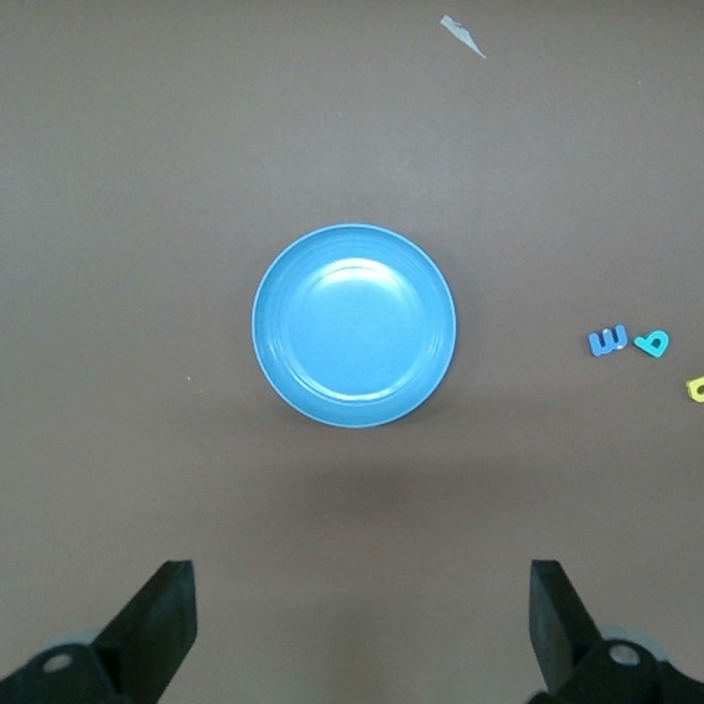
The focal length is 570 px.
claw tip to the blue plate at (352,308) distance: 41.5 cm.
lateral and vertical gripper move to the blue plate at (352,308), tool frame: Left by 3.8 cm; up by 7.6 cm.
